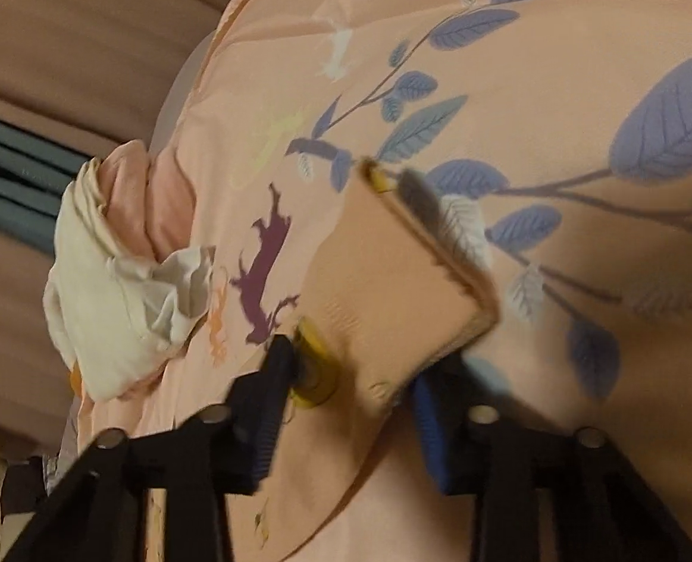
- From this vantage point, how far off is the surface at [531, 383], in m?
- 0.094 m
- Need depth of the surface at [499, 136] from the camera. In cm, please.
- 12.0 cm
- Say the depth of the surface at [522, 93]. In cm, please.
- 11.5 cm
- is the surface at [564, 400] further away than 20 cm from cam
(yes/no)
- No
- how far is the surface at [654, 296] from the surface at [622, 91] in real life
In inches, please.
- 2.6 in
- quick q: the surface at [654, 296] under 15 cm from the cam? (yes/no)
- Yes
